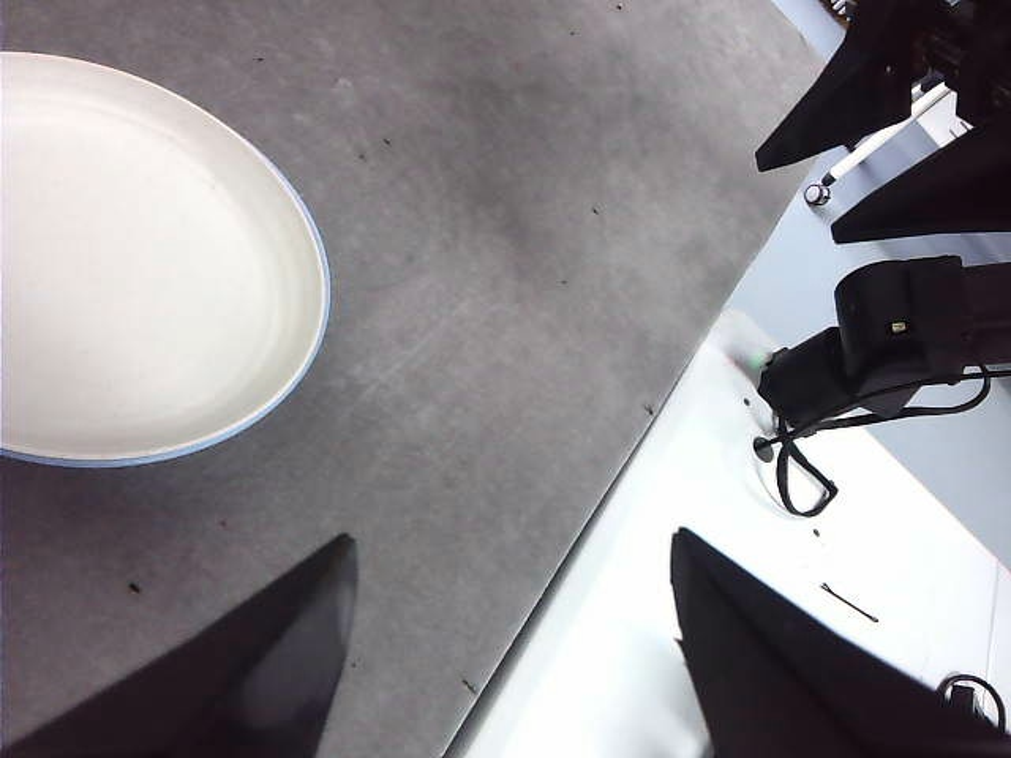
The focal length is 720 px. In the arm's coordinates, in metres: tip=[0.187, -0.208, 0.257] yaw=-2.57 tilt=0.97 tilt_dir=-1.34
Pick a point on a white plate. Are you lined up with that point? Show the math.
White plate: at (166, 280)
Going straight down, the gripper lands at: (278, 706)
Error right in the picture ≈ -0.084 m
Error up in the picture ≈ 0.179 m
Picture right, in the arm's axes = (cos(yaw), sin(yaw)) = (cos(-2.57), sin(-2.57)) = (-0.841, -0.541)
Picture up, in the arm's axes = (-sin(yaw), cos(yaw)) = (0.541, -0.841)
Move = error right × picture right + error up × picture up = -0.084 × (-0.841, -0.541) + 0.179 × (0.541, -0.841) = (0.167, -0.105) m
New position = tip + move = (0.187, -0.208) + (0.167, -0.105) = (0.354, -0.313) m
Length of the move = √(0.167² + (-0.105)²) = 0.197 m
Lined up (within 0.02 m)? 0.197 ≥ 0.02, so no
